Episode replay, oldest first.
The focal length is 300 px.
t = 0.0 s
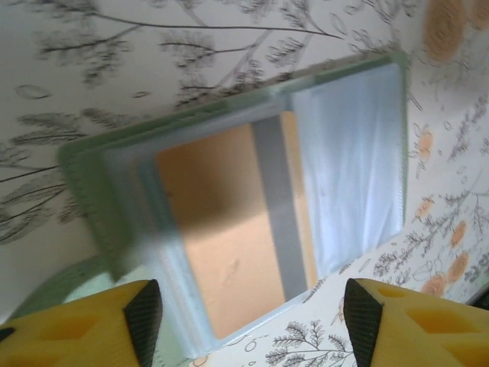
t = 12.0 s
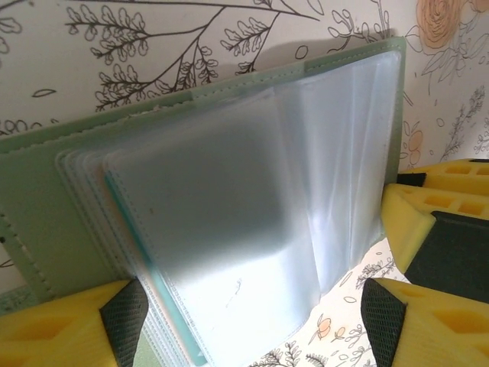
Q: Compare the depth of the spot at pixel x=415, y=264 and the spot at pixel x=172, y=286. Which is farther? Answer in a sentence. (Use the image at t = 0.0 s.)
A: My answer is the spot at pixel x=415, y=264.
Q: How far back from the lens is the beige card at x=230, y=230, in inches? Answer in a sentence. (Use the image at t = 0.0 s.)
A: That's 4.7 in.
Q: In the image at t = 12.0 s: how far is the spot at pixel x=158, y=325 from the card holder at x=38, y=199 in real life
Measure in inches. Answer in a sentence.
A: It's about 2.3 in.
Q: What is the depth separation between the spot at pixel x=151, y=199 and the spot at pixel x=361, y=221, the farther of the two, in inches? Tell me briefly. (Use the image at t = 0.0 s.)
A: Roughly 2.7 in.
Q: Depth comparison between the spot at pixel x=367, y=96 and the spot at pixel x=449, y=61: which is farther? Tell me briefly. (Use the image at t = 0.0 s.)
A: The spot at pixel x=449, y=61, I'd say.
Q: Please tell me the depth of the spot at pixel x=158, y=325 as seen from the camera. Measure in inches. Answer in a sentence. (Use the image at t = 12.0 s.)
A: Its depth is about 4.1 in.
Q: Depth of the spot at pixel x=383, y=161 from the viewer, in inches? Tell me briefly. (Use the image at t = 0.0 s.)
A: 6.6 in, roughly.
